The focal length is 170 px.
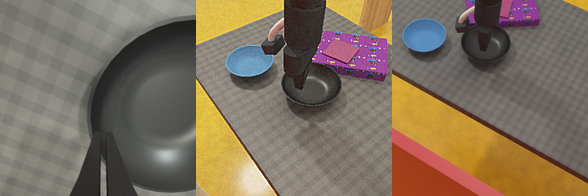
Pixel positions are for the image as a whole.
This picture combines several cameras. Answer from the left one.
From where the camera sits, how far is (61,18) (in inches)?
5.91

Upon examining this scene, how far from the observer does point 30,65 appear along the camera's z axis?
0.16m

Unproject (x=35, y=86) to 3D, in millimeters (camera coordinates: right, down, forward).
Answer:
(-62, -12, 170)

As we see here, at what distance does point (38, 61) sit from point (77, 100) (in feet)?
0.17

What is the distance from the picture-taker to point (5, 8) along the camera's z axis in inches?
5.88

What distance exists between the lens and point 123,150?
16.8 cm

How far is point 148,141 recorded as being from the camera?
17.9 cm

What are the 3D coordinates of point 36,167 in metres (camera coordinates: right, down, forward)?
(-0.071, 0.081, 0.199)

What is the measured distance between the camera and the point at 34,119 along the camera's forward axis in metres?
0.18

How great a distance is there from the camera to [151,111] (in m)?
0.17

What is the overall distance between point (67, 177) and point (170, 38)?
18.5 cm

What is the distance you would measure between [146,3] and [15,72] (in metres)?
0.14

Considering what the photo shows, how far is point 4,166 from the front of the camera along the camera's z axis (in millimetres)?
200

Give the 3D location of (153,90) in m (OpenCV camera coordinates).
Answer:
(0.055, -0.007, 0.163)

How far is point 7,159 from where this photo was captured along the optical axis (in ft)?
0.65
